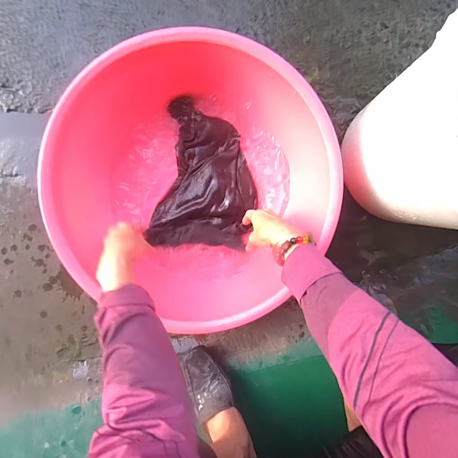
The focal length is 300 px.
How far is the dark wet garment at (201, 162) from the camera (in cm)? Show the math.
Edge pixels: (189, 96), (189, 244)
Actual size ≈ 30.2 cm
Size in the image = 244 − 96 = 148 px
Distance = focal length × actual size / size in the image = 300 × 30.2 / 148 = 61.2 cm
